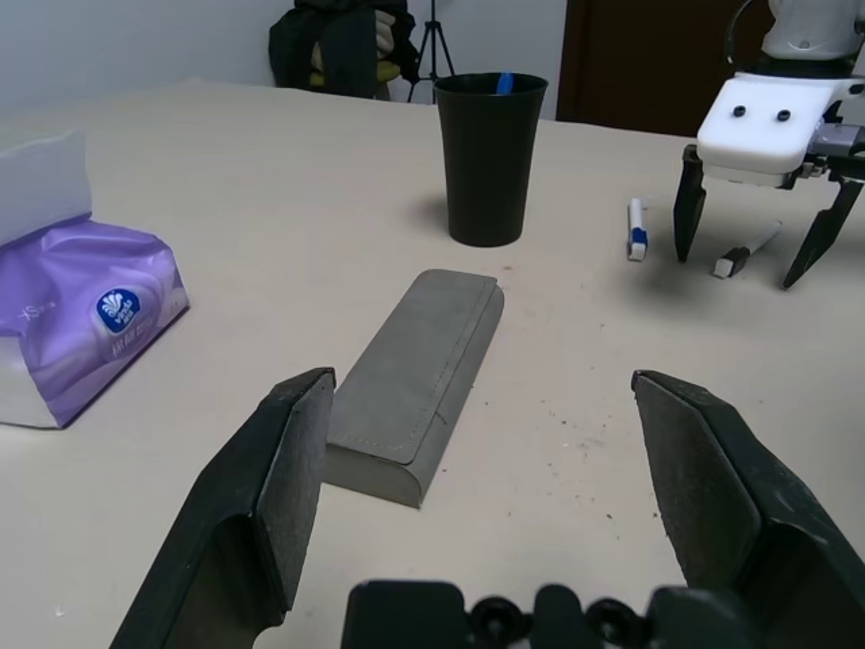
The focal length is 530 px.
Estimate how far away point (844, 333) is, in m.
0.305
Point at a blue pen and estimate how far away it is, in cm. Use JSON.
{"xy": [506, 81], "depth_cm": 39.4}
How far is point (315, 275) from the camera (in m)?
0.384
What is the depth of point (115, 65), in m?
1.347
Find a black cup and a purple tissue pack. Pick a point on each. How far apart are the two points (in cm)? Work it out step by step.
Black cup: pixel (488, 127), depth ≈ 35.2 cm
Purple tissue pack: pixel (91, 290), depth ≈ 27.8 cm
Offset across the image ≈ 24.5 cm
Depth offset = 35.2 − 27.8 = 7.4 cm
Distance = √(offset across the image² + depth offset²) = √(24.5² + 7.4²) = 25.6 cm
